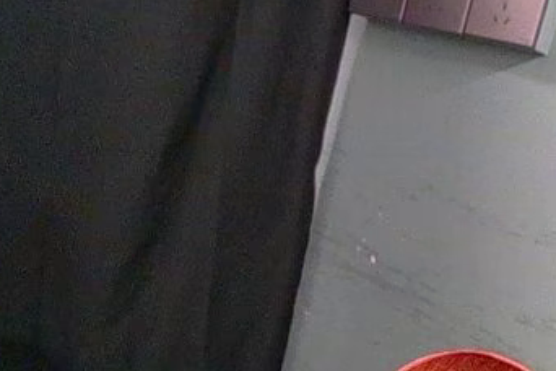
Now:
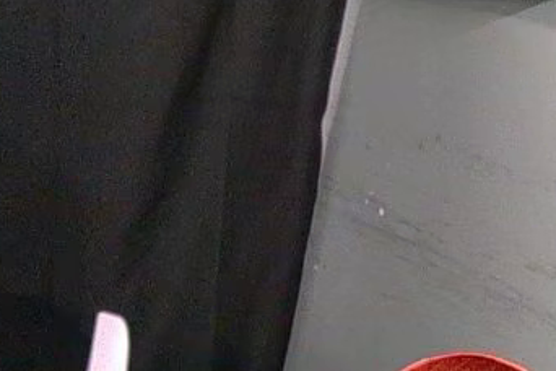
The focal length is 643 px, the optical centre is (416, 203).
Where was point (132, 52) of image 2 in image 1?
[130, 99]
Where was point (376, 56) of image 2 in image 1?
[371, 105]
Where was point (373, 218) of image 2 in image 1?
[364, 266]
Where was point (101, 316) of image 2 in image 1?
out of view
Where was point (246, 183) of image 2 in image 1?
[239, 227]
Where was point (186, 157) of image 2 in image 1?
[179, 201]
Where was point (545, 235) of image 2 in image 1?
[536, 288]
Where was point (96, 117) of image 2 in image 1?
[91, 162]
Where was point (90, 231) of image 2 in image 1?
[80, 274]
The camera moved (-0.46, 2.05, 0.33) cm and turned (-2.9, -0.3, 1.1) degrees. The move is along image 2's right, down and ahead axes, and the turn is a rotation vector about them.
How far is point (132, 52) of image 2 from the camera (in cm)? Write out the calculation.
Match in image 1: (130, 99)
Lens distortion: small
Without the rotation = (130, 99) rotated by (2.9, 0.3, -1.1) degrees = (129, 71)
Parallax in y = 71 − 52 = 19 px
Pixels from centre = 71 − 203 = -132 px
Depth = (focal length × move down − pixels from centre × move ahead) ÷ parallax = (643 × 2.05 − (-132) × 0.33) ÷ 19 = (1318.15 − (-43.56)) ÷ 19 = 1361.71 ÷ 19 = 71.7 cm
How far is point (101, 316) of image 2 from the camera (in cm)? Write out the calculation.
Match in image 1: out of view, so can't triangulate
Estimated depth ≈ 25.5 cm
